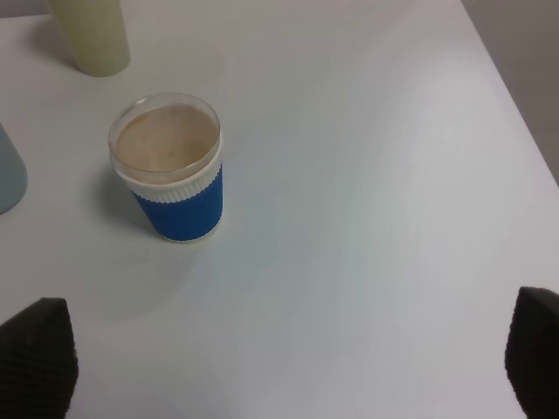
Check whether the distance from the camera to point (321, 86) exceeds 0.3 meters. yes
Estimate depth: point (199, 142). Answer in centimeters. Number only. 35.5
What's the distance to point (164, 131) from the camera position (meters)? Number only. 0.366
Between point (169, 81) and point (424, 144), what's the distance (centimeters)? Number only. 25.0
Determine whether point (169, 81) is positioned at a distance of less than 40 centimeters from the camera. no
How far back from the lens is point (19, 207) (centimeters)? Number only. 42.3
